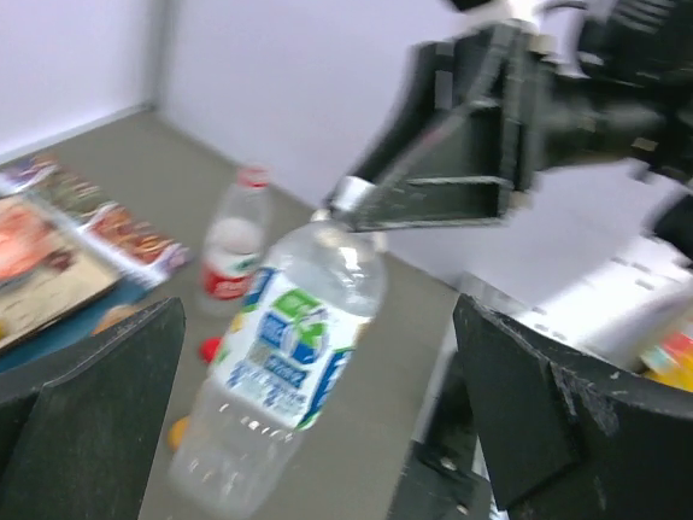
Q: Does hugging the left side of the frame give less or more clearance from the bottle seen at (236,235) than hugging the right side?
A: less
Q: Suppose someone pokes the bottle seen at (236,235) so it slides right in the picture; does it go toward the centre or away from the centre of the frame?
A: toward the centre
